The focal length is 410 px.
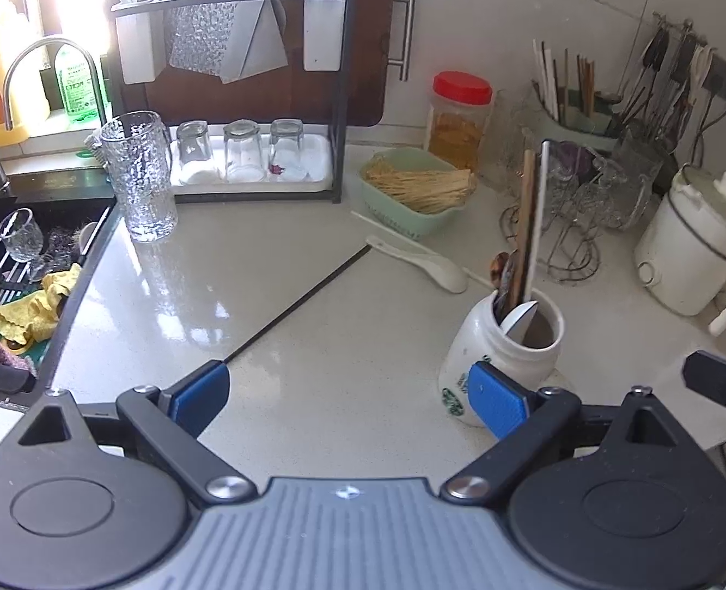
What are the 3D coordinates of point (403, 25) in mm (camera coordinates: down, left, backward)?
(-394, -64, -504)

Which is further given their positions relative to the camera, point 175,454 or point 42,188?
point 42,188

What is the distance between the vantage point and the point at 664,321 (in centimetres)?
50.6

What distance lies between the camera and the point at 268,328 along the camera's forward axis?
433 mm

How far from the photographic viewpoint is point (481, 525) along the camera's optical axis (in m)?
0.052

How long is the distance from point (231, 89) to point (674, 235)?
0.692 meters

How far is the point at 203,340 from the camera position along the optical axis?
1.359 ft

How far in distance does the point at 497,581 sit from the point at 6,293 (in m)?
0.760

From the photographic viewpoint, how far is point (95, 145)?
0.586m

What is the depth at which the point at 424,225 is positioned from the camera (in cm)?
50.6

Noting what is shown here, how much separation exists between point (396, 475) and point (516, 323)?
0.172 m

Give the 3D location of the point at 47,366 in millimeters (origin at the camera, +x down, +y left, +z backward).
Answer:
(88, 358, -357)

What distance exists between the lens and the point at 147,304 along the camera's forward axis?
0.433 m

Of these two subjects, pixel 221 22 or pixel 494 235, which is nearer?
pixel 221 22

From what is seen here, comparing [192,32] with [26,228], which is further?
[26,228]

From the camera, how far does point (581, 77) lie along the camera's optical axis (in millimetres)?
540

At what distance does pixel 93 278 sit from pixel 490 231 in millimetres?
561
